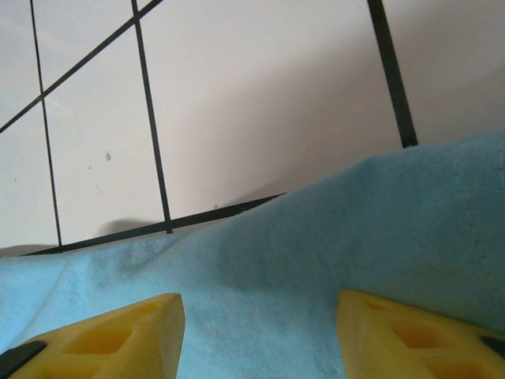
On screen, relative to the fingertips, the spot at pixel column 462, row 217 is higher.
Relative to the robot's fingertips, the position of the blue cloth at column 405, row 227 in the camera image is higher.
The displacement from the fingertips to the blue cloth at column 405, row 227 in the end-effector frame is 3.8 centimeters right, 2.8 centimeters up and 0.1 centimeters forward.
